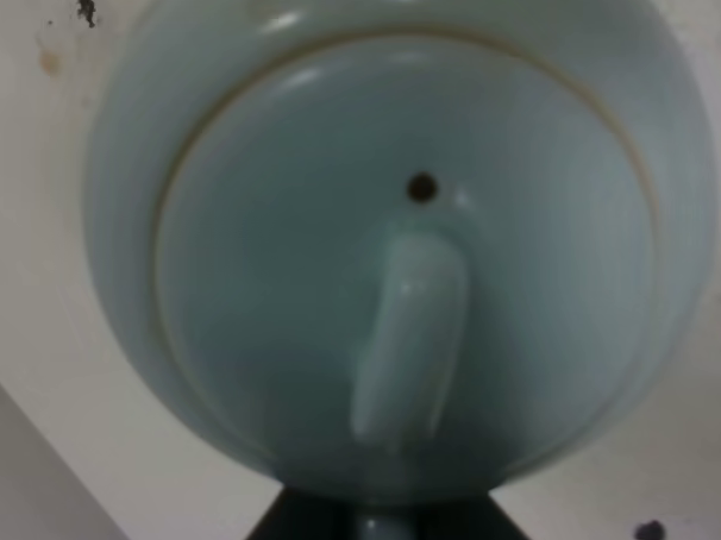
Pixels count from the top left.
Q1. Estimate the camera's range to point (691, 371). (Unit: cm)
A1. Close to 21.5 centimetres.

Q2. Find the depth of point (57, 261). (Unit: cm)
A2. The depth is 31.0 centimetres.

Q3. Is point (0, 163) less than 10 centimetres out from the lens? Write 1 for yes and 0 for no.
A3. 0

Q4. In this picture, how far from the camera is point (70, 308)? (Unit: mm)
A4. 324 millimetres.

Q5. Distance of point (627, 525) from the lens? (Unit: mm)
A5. It's about 256 millimetres away.

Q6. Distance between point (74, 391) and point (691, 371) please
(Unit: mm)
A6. I'd say 281 millimetres.

